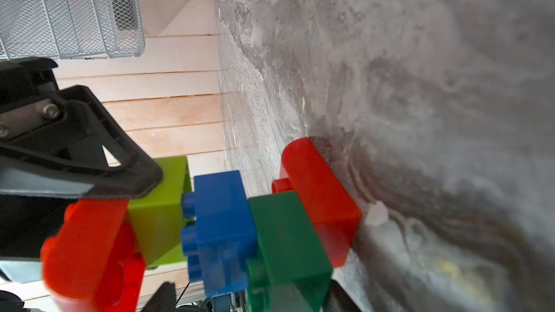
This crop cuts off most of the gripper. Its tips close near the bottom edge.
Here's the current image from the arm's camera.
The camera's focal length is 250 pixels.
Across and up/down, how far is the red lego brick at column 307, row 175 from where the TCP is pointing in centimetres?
2.2 cm to the right, 3.3 cm up.
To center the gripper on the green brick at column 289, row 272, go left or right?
Right.
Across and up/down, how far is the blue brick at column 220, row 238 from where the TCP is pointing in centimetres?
1.0 cm to the left, 3.2 cm up.
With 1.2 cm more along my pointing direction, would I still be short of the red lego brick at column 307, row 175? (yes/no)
Yes.
